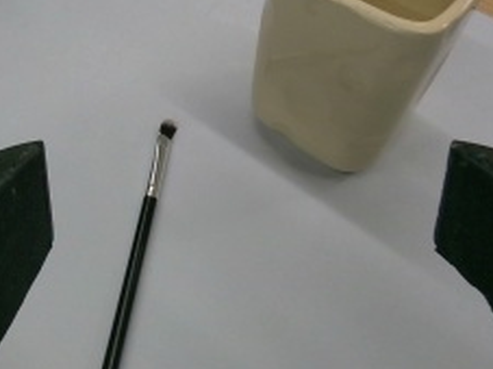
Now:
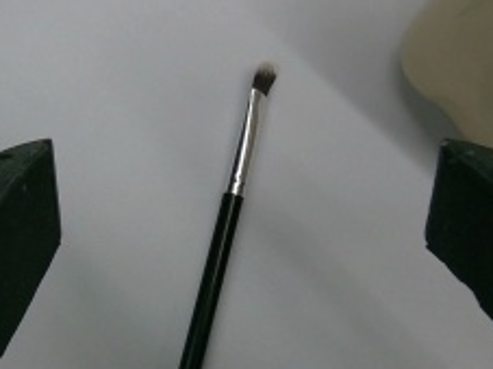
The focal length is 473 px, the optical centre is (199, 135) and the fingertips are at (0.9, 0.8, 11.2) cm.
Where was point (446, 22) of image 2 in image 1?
[261, 74]
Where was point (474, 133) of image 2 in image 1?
[300, 143]
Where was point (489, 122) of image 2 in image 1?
[304, 133]
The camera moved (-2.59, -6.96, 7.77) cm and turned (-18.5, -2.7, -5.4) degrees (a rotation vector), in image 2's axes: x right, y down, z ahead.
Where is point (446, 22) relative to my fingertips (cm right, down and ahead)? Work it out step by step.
Match in image 1: (261, 74)
Lens distortion: small
Corrected for the turn = (261, 74) rotated by (18.5, 2.7, 5.4) degrees = (305, -87)
Disparity in x = 305 - 446 = -141 px
Pixels from centre = 305 - 199 = 106 px
Depth = (focal length * move right - pixels from centre * move ahead) / disparity = (473 * (-2.59) - 106 * 7.77) / (-141) = (-1225.07 - 823.62) / (-141) = -2048.69 / (-141) = 14.5 cm
Right of the camera = (x - centre x) * depth / focal length = (446 - 199) * 14.5 / 473 = 7.6 cm
Down from the camera = (y - centre y) * depth / focal length = (22 - 135) * 14.5 / 473 = -3.5 cm
From the fingertips = (right, down, depth) - fingertips = (7.6, -3.5, 14.5) - (0.9, 0.8, 11.2) = (6.7, -4.3, 3.3) cm
Between the fingers? no
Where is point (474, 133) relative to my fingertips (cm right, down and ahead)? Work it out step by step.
Match in image 1: (300, 143)
Lens distortion: small
Corrected for the turn = (300, 143) rotated by (18.5, 2.7, 5.4) degrees = (335, -4)
Disparity in x = 335 - 474 = -139 px
Pixels from centre = 335 - 199 = 136 px
Depth = (focal length * move right - pixels from centre * move ahead) / disparity = (473 * (-2.59) - 136 * 7.77) / (-139) = (-1225.07 - 1056.72) / (-139) = -2281.79 / (-139) = 16.4 cm
Right of the camera = (x - centre x) * depth / focal length = (474 - 199) * 16.4 / 473 = 9.5 cm
Down from the camera = (y - centre y) * depth / focal length = (133 - 135) * 16.4 / 473 = -0.1 cm
From the fingertips = (right, down, depth) - fingertips = (9.5, -0.1, 16.4) - (0.9, 0.8, 11.2) = (8.6, -0.9, 5.2) cm
Between the fingers? no
